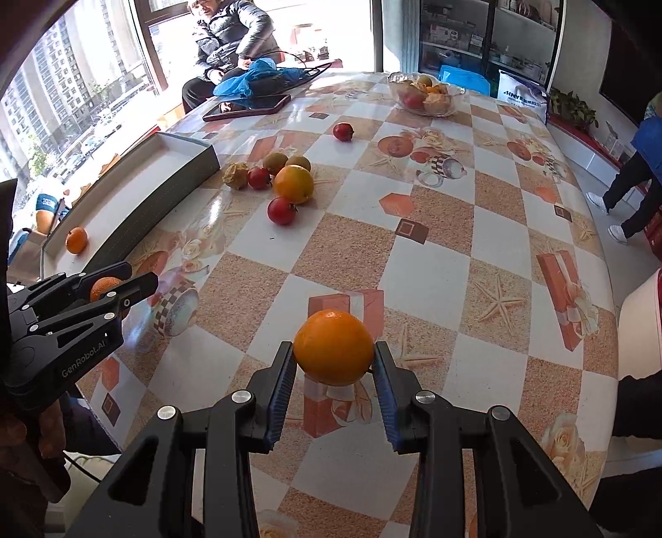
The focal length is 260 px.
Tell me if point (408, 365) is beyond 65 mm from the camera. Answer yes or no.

Yes.

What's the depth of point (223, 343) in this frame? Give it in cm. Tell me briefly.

The z-distance from the camera to point (223, 343) is 16.2 cm.

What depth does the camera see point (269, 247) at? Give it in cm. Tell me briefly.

Point (269, 247) is at a depth of 19.9 cm.

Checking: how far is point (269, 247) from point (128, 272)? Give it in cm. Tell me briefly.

The distance of point (269, 247) from point (128, 272) is about 12.9 cm.

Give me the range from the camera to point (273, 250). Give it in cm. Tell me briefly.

In camera coordinates, point (273, 250) has a depth of 19.7 cm.

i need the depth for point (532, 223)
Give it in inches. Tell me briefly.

In this image, the depth of point (532, 223) is roughly 7.7 in.

